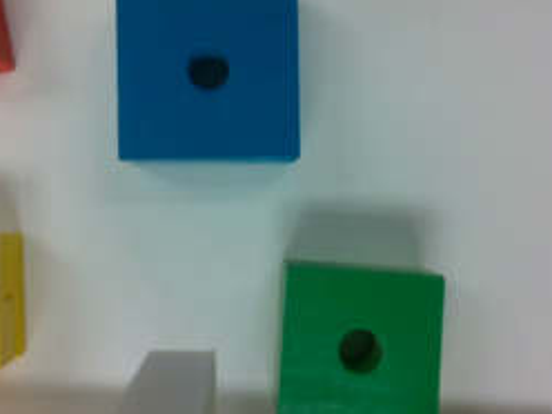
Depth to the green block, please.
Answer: 0.278 m
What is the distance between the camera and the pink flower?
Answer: Pink flower not visible
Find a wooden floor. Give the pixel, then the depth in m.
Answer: Not found
